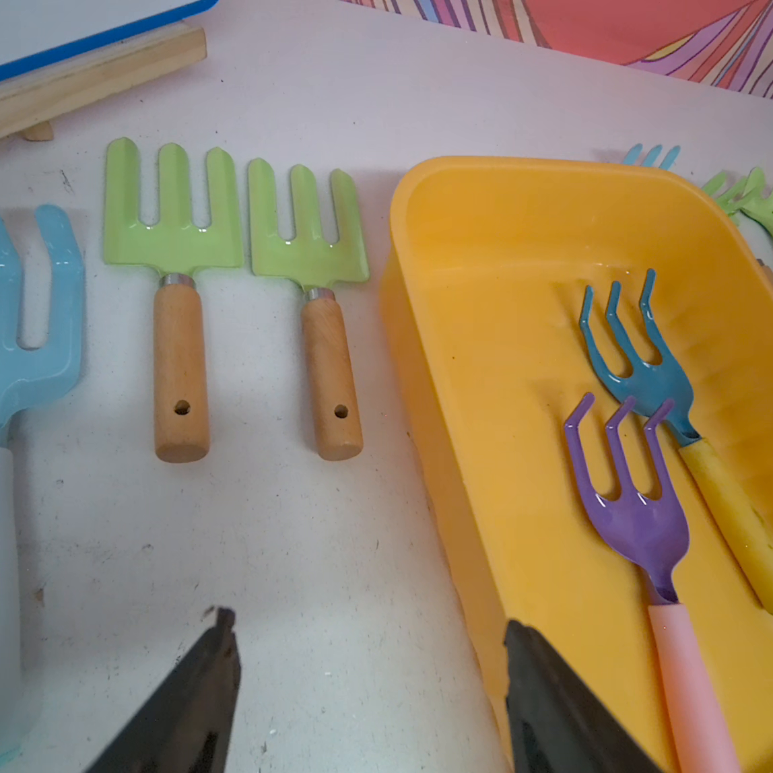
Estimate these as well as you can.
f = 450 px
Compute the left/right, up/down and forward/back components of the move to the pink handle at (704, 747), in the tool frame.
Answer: Right by 16.2cm / down by 14.9cm / forward by 5.9cm
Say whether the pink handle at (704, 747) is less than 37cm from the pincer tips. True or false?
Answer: True
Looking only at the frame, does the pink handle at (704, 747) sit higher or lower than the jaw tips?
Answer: Lower
